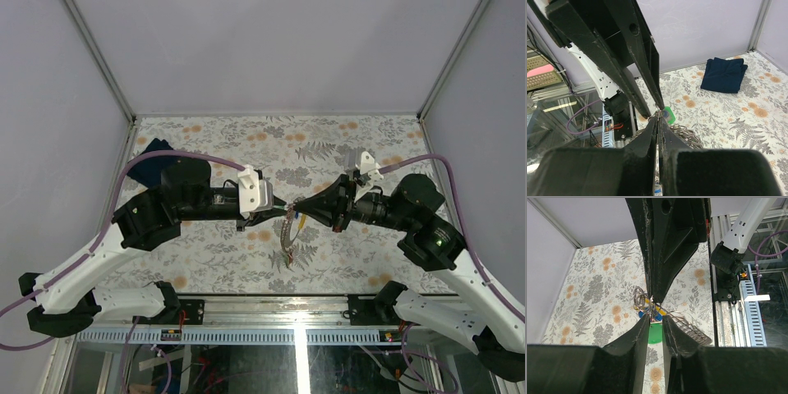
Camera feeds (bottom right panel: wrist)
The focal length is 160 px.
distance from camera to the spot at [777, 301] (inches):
19.1
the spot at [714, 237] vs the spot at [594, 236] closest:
spot at [714, 237]
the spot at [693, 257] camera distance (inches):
25.4
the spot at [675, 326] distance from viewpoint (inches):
4.3
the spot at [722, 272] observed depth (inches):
20.3
